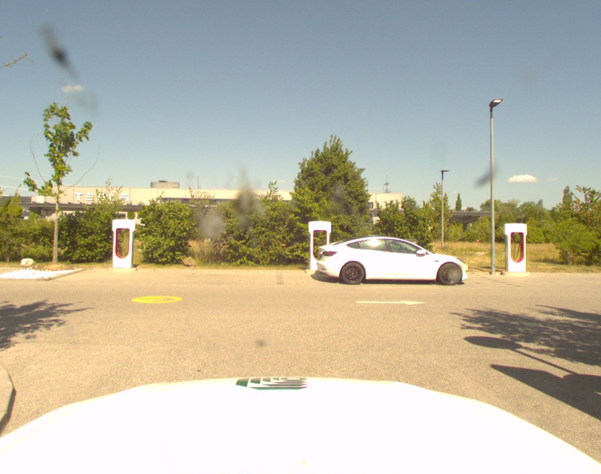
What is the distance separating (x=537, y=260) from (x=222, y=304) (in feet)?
54.5

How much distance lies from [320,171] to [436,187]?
22.8 m

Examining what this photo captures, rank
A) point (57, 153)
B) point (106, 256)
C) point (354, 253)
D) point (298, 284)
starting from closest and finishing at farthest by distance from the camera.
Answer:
point (298, 284)
point (354, 253)
point (57, 153)
point (106, 256)

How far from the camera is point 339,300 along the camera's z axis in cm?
930

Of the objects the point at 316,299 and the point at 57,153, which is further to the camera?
the point at 57,153

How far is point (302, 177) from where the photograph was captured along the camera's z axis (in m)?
21.5

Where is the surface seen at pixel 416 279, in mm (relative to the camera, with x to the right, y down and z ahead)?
(3663, 1329, 14358)

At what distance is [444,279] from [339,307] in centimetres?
605

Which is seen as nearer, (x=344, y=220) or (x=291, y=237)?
(x=291, y=237)

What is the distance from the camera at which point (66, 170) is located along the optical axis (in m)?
14.8

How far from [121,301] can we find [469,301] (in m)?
7.14

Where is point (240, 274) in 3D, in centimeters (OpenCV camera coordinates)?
(-211, 124, 1473)

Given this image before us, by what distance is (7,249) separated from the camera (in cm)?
1718

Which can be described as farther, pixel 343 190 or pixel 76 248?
pixel 343 190

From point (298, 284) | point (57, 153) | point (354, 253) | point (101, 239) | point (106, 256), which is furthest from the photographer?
point (106, 256)

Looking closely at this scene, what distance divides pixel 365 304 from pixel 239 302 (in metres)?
2.49

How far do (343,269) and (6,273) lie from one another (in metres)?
10.9

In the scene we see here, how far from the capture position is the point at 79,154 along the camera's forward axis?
15.0 metres

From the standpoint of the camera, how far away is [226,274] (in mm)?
14600

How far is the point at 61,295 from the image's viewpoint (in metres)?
9.03

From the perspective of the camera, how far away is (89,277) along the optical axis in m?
13.0

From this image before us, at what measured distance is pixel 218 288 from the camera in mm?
10860

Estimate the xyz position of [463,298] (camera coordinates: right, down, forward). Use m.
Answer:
(3.53, 1.32, 9.95)
